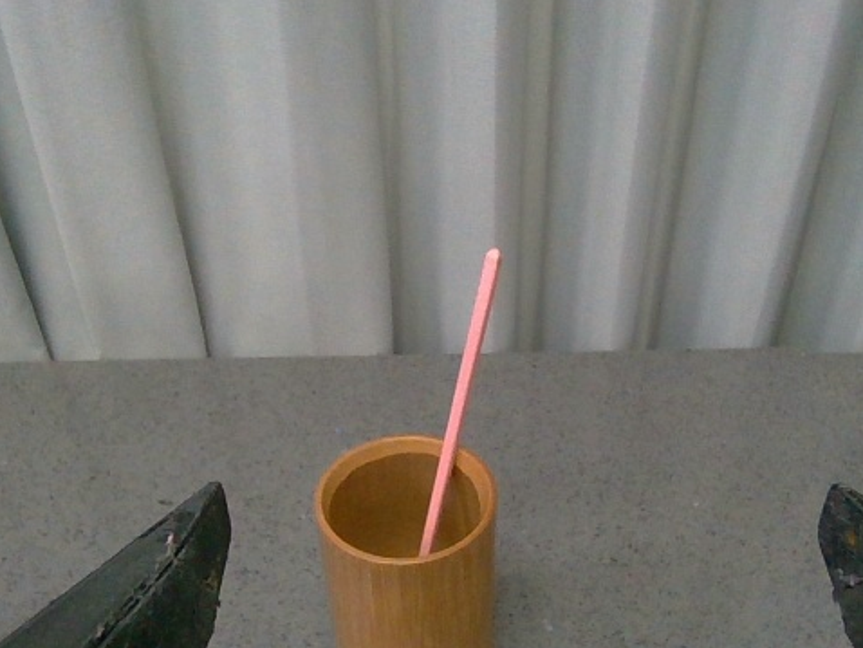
[request] What's the offset between my fingertips and the cup, per axis of my own frame? Reply in plain English.
[reply] About 26 mm left, 178 mm down and 126 mm forward.
